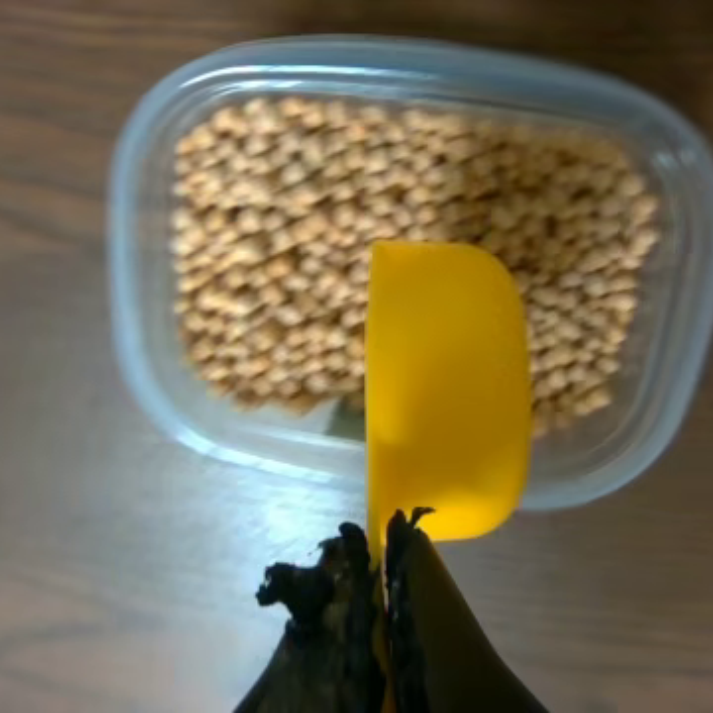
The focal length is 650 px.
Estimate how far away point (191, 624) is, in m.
0.31
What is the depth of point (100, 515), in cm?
29.9
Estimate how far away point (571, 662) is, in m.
0.29
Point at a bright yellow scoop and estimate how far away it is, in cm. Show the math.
Position in the image: (446, 337)
Opposite edges: (448, 244), (448, 537)
Apparent size = 537 − 244 = 293 px
Actual size ≈ 5.4 cm
Distance from the camera = focal length × actual size / apparent size = 650 × 5.4 / 293 = 12.0 cm
